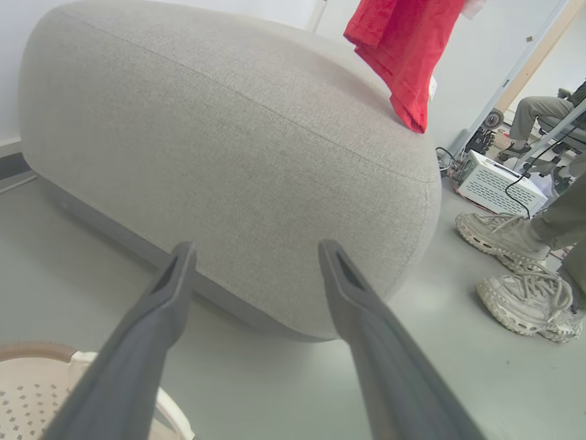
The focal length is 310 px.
Question: In inches, what is the displacement from the camera's optical center to the shoe? Use the axes x right, y down, z forward.
Answer: 27.9, 0.8, 36.1

